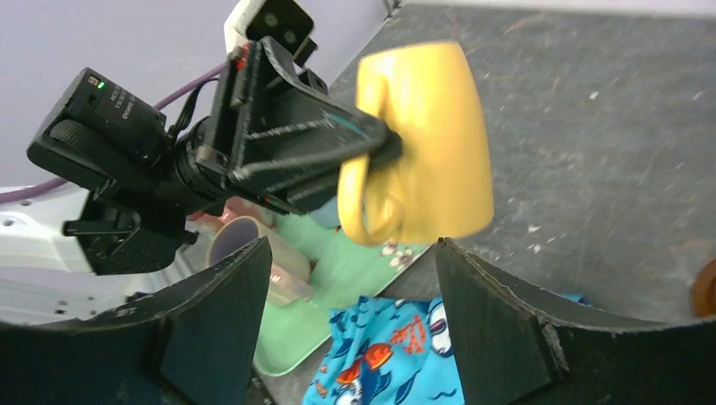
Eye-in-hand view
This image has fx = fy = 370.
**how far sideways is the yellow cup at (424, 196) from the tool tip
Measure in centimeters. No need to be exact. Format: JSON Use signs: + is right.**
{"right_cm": 4}

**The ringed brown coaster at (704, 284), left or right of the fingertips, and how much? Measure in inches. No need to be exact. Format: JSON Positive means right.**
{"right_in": 12}

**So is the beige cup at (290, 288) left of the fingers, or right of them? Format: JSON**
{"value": "left"}

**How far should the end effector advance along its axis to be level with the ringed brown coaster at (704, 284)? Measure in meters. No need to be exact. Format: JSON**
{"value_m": 0.06}

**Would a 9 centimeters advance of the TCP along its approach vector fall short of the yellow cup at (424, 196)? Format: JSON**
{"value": false}

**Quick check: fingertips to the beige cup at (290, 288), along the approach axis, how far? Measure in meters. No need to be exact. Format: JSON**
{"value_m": 0.11}

